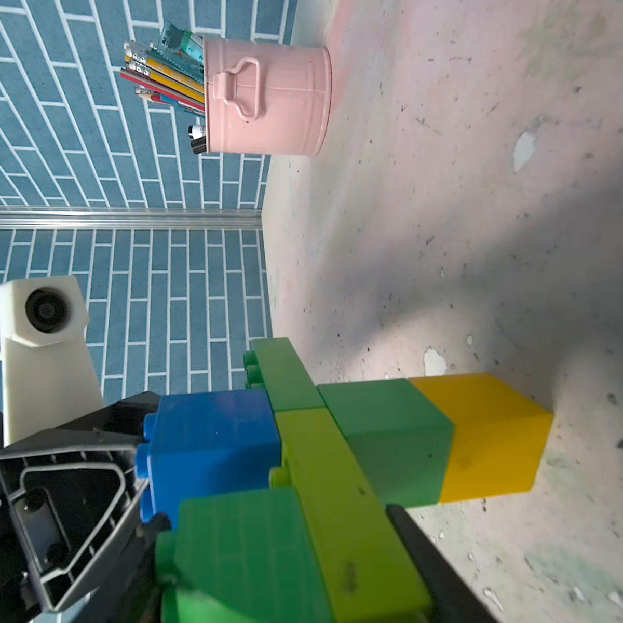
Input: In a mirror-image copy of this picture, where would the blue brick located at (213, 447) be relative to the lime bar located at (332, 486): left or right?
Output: right
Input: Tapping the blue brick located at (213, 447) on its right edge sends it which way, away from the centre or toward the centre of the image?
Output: away from the centre
